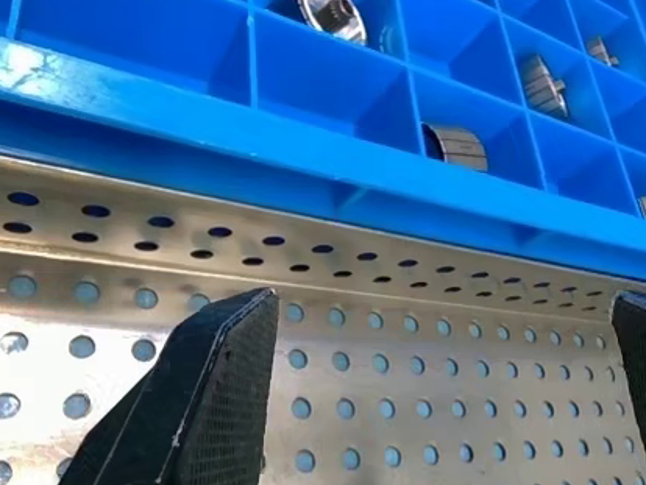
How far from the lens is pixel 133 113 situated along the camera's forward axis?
0.125m

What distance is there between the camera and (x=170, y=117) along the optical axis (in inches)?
5.07

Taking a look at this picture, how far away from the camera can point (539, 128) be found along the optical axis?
9.40 inches

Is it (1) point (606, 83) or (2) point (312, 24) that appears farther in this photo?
(1) point (606, 83)

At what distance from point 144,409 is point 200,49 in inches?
5.57

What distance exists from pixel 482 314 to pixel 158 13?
0.494 feet

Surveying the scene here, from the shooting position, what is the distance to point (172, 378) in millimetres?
73

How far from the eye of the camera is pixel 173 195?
0.143 meters

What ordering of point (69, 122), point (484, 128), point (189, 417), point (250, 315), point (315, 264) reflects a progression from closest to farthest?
1. point (189, 417)
2. point (250, 315)
3. point (69, 122)
4. point (315, 264)
5. point (484, 128)

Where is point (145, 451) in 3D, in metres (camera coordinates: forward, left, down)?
(0.063, 0.018, 0.021)

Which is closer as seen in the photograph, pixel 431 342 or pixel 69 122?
pixel 69 122

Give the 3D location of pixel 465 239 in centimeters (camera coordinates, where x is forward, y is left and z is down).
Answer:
(18.5, -4.3, -0.1)

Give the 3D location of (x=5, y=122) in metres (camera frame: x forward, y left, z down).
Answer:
(0.127, 0.062, -0.023)

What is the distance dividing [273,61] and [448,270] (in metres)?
0.086

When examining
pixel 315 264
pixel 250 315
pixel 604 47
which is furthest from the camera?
pixel 604 47

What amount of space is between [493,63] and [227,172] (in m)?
0.150

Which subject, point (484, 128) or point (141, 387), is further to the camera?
point (484, 128)

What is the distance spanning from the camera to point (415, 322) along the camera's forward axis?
0.708 feet

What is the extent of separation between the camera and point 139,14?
175 mm

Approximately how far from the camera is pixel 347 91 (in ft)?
0.694

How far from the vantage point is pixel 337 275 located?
0.193m

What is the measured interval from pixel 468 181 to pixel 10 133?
10.9cm

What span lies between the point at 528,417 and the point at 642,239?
0.246ft
